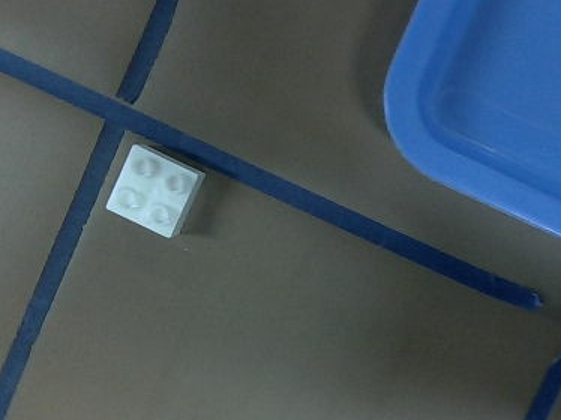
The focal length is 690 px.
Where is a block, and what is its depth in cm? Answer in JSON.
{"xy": [156, 189], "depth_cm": 30.6}
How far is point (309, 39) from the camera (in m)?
0.31
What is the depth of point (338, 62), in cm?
31.1
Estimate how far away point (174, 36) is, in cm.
31.3
